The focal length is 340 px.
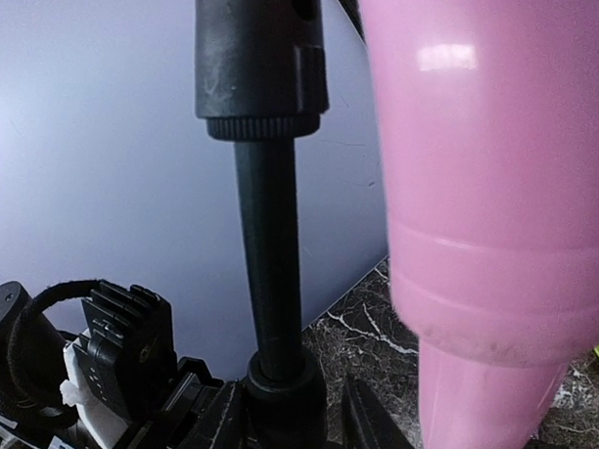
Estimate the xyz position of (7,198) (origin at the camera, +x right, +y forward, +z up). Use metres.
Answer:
(-0.451, 0.380, 0.041)

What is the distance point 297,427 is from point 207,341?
0.54 meters

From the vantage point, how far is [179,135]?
477 mm

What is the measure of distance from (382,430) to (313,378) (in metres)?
0.03

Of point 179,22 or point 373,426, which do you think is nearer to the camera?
point 373,426

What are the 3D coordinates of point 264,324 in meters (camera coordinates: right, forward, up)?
(-0.008, 0.074, -0.023)

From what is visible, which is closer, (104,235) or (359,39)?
(104,235)

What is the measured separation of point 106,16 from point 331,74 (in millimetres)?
389

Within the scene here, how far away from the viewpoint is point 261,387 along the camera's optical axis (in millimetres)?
80

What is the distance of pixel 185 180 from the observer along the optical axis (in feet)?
1.63

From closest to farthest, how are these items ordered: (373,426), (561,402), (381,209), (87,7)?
(373,426), (561,402), (87,7), (381,209)

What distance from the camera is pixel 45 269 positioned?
0.43 meters

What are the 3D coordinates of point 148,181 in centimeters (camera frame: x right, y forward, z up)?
(-23.0, 47.4, 6.6)

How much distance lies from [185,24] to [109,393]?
0.51 m

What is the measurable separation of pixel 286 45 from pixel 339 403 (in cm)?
46.8

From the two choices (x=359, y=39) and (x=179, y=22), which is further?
(x=359, y=39)

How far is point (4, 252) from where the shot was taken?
0.39 m

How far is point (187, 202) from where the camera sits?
19.94 inches

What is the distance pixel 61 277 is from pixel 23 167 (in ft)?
0.61

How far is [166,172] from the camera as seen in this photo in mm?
483

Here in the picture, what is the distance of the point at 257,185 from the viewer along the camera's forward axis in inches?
2.36

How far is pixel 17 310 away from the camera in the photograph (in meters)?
0.13

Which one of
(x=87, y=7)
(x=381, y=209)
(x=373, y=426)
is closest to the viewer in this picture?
(x=373, y=426)
